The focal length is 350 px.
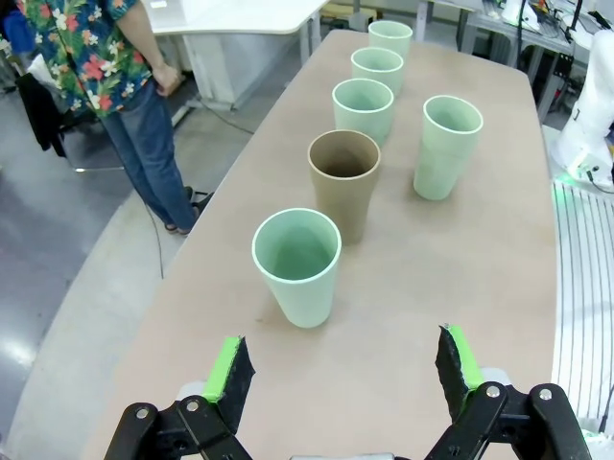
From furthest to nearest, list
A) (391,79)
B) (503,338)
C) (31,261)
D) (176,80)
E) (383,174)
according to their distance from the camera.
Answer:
(31,261)
(176,80)
(383,174)
(391,79)
(503,338)

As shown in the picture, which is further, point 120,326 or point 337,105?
point 120,326

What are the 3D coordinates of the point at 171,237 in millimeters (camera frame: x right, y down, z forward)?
(-705, 2, 1693)

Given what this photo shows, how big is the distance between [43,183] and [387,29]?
2.522m

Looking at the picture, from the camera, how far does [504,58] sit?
2.041 metres

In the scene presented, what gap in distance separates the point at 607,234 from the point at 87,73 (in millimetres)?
1530

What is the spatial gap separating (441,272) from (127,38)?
3.405 ft

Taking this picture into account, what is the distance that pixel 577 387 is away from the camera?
19.12 inches

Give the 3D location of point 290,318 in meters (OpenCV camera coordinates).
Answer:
(-0.024, 0.105, 0.438)

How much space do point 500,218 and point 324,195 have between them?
330 millimetres

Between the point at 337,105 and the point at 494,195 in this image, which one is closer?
the point at 337,105

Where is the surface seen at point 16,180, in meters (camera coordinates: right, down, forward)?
(-2.361, -0.454, 2.075)

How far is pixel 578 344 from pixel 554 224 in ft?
0.857

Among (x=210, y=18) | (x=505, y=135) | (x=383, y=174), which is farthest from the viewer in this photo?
(x=210, y=18)

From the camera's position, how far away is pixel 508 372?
39.9cm

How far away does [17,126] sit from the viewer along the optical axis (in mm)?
2561

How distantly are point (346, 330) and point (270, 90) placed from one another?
2.256 meters

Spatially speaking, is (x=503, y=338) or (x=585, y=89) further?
(x=585, y=89)

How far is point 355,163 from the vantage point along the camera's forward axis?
0.470 metres

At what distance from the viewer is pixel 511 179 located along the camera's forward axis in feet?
1.918

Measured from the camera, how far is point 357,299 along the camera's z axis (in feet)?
1.562

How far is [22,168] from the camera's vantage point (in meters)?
2.152

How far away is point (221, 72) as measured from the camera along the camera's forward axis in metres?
2.069
